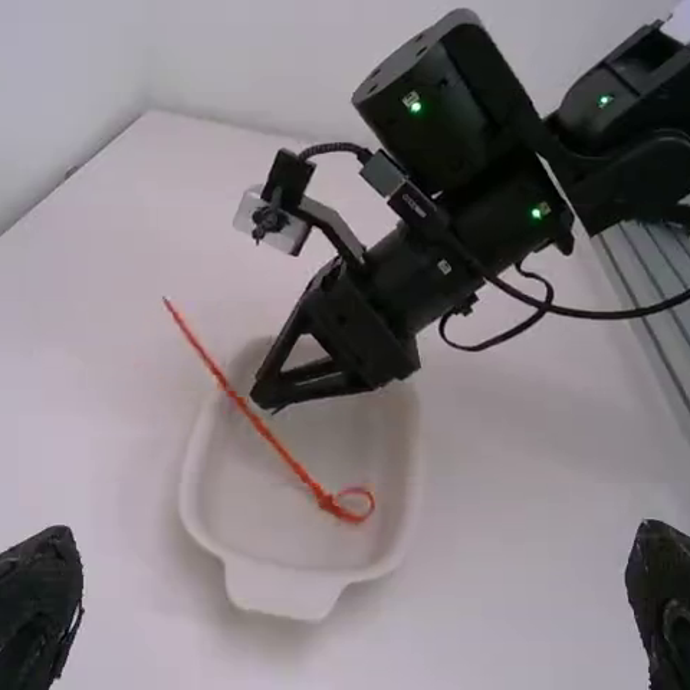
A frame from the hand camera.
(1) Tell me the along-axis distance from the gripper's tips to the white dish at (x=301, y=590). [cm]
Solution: 13.6 centimeters
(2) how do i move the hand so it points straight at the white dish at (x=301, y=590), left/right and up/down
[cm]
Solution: 2.7 centimeters to the left / 16.7 centimeters down
